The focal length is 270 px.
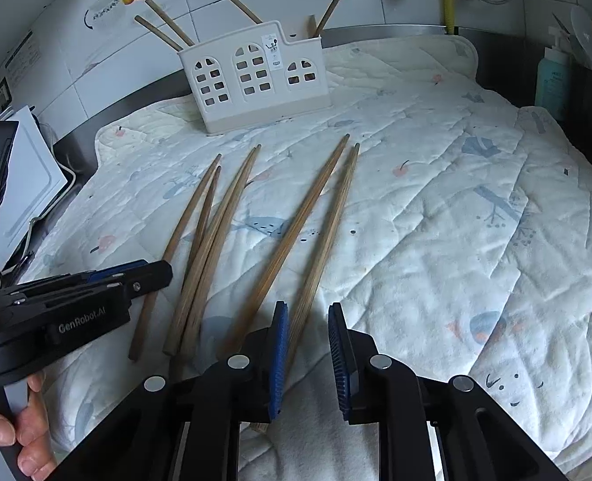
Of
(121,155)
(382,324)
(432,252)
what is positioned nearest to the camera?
(382,324)

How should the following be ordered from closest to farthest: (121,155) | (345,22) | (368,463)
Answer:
(368,463)
(345,22)
(121,155)

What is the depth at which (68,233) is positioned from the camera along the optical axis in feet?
0.96

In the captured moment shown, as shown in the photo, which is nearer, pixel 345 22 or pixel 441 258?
pixel 441 258

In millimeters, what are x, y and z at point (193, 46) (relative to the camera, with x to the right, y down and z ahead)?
(-139, -257, 280)

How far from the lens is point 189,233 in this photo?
212 mm

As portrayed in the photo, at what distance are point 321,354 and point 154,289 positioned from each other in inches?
4.52

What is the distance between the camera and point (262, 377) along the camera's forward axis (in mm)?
73

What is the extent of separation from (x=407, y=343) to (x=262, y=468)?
8.6cm

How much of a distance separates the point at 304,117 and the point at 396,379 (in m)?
0.35

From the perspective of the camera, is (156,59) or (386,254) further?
(156,59)

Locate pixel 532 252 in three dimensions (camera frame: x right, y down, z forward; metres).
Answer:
(0.144, 0.007, 0.121)

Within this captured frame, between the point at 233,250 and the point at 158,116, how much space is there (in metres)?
0.42

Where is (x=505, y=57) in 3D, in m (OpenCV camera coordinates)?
(0.402, -0.359, 0.323)

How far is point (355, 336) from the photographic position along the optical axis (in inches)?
3.60

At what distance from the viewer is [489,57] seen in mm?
332

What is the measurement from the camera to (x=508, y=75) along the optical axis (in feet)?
1.13

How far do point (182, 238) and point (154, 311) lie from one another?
68 millimetres

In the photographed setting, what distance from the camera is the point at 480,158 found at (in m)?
0.20

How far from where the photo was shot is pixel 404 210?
0.17m

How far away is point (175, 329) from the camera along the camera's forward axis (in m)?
0.14

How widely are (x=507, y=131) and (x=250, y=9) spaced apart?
1.424 feet

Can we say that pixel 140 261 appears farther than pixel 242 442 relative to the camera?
Yes
